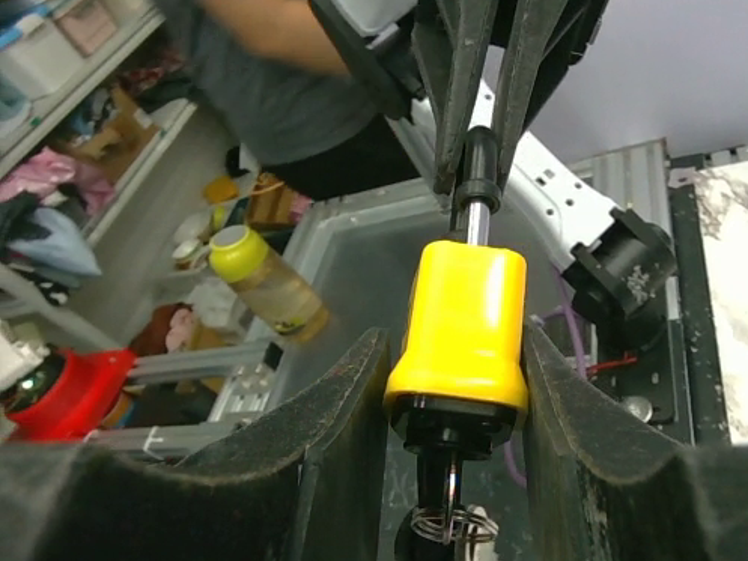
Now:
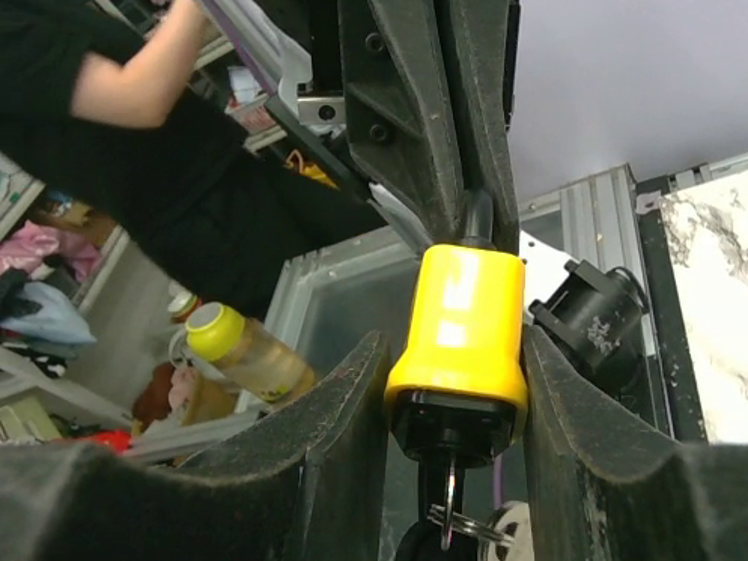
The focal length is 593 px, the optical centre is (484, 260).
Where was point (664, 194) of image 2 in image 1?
[699, 170]
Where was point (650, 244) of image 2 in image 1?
[680, 217]
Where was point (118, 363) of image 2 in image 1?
[117, 302]
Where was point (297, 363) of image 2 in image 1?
[313, 298]
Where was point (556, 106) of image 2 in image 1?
[602, 68]
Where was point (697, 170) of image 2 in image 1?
[733, 151]
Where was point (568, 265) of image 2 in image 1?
[613, 211]
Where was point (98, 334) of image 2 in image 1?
[104, 268]
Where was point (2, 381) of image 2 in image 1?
[4, 302]
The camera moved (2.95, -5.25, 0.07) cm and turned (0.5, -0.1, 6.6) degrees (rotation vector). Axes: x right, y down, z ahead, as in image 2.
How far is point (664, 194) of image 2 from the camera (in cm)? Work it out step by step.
Same point in image 1: (699, 170)
Lens distortion: small
Corrected for the turn = (699, 170) rotated by (-0.5, 0.1, -6.6) degrees = (688, 151)
Shift in y = 151 − 194 = -43 px
Pixels from centre = 151 − 260 = -109 px
Depth = (focal length × move down − pixels from centre × move ahead) ÷ shift = (593 × (-5.25) − (-109) × 0.07) ÷ (-43) = (-3113.25 − (-7.63)) ÷ (-43) = -3105.62 ÷ (-43) = 72.2 cm
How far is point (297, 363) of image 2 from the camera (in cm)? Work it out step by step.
Same point in image 1: (313, 298)
Lens distortion: small
Corrected for the turn = (313, 298) rotated by (-0.5, 0.1, -6.6) degrees = (320, 323)
Shift in y = 323 − 363 = -40 px
Pixels from centre = 323 − 260 = 63 px
Depth = (focal length × move down − pixels from centre × move ahead) ÷ shift = (593 × (-5.25) − 63 × 0.07) ÷ (-40) = (-3113.25 − 4.41) ÷ (-40) = -3117.66 ÷ (-40) = 77.9 cm
